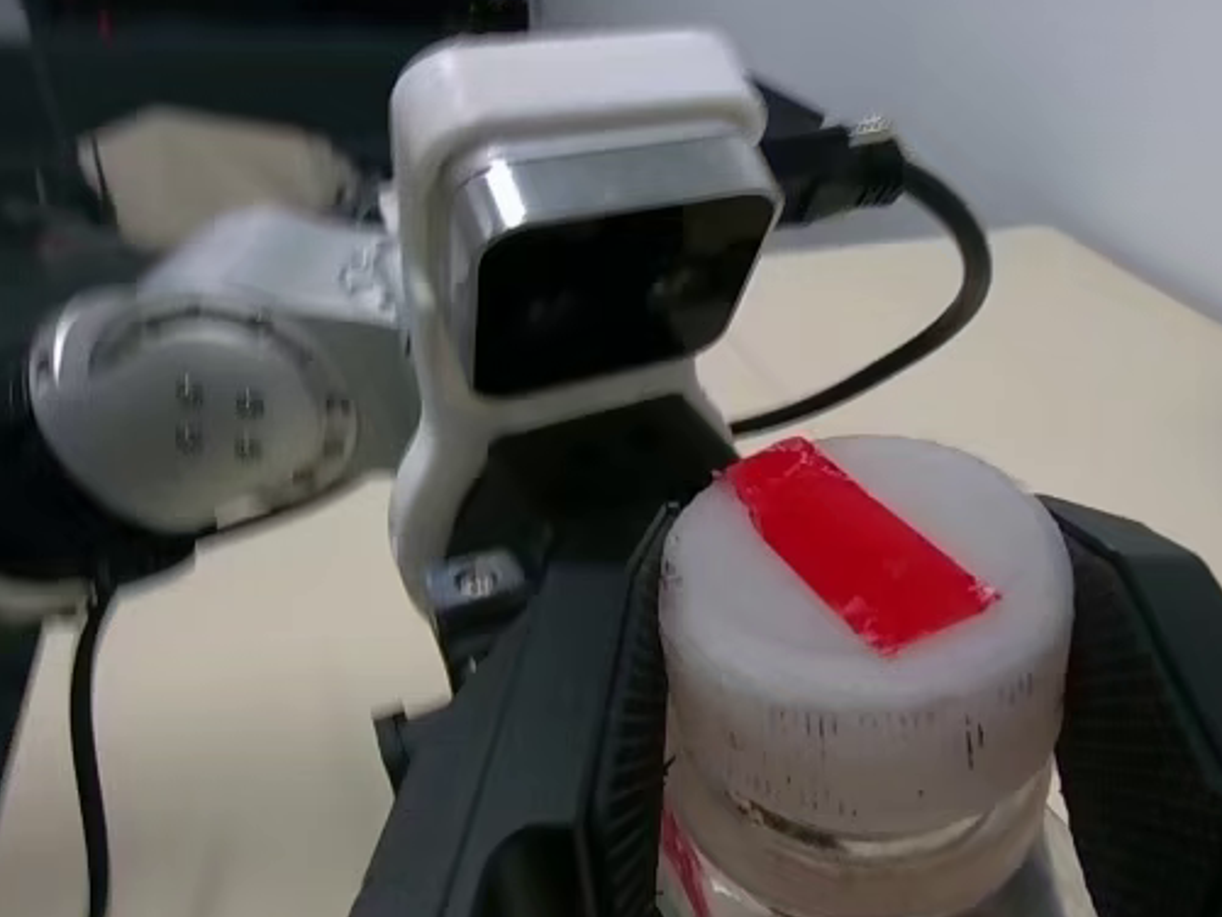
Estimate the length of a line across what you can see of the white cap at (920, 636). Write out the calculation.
True size ≈ 3.4 cm
Endpoints: (664, 636), (1067, 636)
Size in pixels = 1067 - 664 = 403 px
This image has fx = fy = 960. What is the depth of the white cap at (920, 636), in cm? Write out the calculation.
Depth = focal length · true size / size in pixels = 960 · 3.4 / 403 = 8.1 cm
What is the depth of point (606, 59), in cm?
11.4
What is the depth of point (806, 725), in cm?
7.6
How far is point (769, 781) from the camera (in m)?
0.080
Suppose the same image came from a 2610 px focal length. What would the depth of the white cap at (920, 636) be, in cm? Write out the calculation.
Depth = focal length · true size / size in pixels = 2610 · 3.4 / 403 = 22.0 cm
